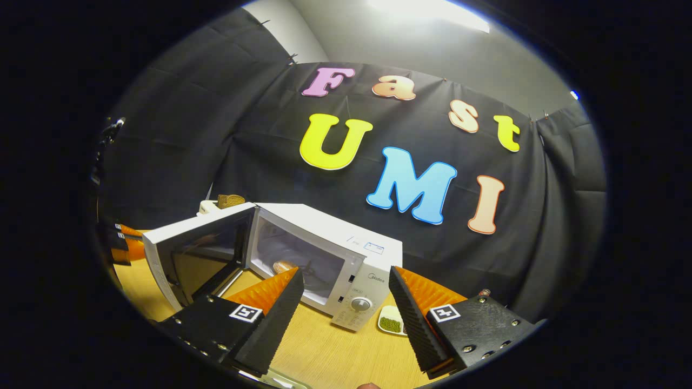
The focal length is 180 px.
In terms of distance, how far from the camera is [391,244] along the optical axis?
46.3cm

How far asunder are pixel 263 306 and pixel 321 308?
0.34 metres

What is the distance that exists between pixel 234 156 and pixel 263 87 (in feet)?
1.99

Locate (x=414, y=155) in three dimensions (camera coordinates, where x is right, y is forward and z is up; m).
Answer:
(0.293, 0.692, 0.214)

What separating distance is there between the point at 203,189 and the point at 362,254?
1.04 m

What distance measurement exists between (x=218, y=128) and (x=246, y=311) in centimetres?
123.6

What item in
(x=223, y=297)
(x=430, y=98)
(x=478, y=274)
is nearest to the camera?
(x=223, y=297)

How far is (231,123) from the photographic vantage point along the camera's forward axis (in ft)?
2.74

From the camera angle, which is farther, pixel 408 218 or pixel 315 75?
pixel 315 75

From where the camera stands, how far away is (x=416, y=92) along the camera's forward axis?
0.71 m

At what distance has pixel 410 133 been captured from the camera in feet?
2.31

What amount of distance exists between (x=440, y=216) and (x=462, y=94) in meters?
0.80

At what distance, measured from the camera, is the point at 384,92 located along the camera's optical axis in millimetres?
752

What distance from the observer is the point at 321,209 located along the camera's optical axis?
767mm

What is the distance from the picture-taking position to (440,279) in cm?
60.3

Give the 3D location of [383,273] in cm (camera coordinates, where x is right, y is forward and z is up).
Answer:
(6.3, 27.4, -14.8)

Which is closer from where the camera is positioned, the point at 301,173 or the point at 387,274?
the point at 387,274

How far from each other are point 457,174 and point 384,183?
1.105 ft

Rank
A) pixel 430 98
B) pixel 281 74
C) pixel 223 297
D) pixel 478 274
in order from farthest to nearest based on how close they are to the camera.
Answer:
pixel 281 74, pixel 430 98, pixel 478 274, pixel 223 297

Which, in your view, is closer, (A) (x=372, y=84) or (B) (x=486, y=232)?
(B) (x=486, y=232)

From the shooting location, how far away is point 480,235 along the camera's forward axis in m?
0.58

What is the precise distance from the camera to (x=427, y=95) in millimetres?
699

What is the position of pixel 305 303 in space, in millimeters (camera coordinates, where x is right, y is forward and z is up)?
(-109, 368, -313)
